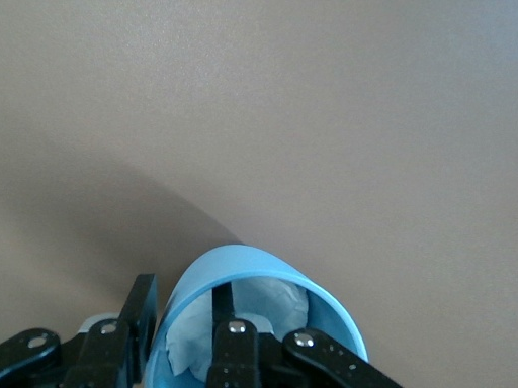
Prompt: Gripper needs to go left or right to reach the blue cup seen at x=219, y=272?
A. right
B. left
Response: A

